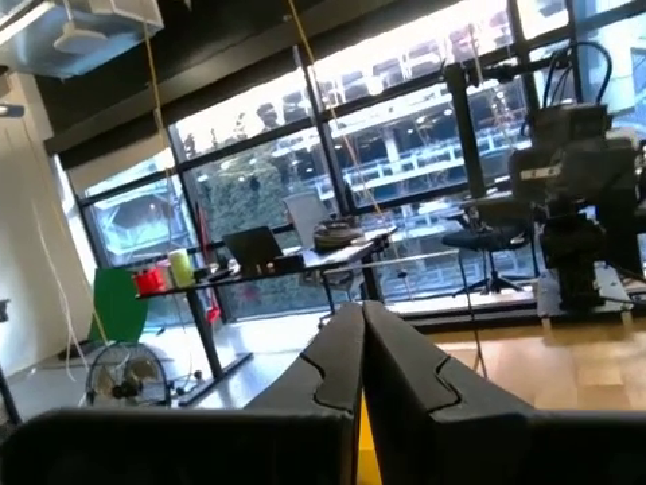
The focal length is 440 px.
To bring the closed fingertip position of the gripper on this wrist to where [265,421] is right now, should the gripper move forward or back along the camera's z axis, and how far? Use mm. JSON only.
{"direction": "back", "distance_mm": 75}

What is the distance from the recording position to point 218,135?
3456mm

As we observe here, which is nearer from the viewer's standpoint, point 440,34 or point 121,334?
point 440,34

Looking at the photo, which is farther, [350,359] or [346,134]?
[346,134]

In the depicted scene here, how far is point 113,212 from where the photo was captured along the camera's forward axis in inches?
154.38

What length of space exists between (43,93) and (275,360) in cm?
304.4

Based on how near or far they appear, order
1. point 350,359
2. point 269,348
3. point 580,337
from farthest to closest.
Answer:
point 269,348 → point 580,337 → point 350,359

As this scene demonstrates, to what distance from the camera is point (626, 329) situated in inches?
23.22

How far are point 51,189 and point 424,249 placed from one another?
125.83 inches

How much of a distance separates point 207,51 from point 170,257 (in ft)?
5.258

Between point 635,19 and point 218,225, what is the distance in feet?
10.110

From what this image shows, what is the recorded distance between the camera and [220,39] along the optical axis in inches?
120.31

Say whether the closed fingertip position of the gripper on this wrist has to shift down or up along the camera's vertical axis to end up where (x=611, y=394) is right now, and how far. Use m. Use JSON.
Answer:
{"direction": "down", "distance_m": 0.145}

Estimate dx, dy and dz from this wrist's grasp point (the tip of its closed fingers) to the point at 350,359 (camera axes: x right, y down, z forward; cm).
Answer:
(-0.5, -0.1, -3.7)

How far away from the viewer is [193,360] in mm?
3148

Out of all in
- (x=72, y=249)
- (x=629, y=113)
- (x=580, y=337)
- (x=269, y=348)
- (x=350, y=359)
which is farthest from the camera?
(x=72, y=249)

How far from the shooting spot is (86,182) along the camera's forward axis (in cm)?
385.1

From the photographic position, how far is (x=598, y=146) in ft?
1.680

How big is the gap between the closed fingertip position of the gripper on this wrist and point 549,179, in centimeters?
50.1

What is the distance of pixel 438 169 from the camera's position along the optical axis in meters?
2.959

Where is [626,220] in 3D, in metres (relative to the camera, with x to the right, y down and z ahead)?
(0.643, -0.047, 0.914)

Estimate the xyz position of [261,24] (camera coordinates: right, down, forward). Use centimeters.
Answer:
(-41.4, -146.4, 292.9)

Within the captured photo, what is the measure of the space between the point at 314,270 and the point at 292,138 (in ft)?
5.154

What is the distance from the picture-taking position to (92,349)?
12.124ft

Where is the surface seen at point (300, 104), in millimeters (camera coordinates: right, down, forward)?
(-163, -1001, 3167)

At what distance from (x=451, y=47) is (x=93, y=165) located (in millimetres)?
3050

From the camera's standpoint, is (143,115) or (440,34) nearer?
(440,34)
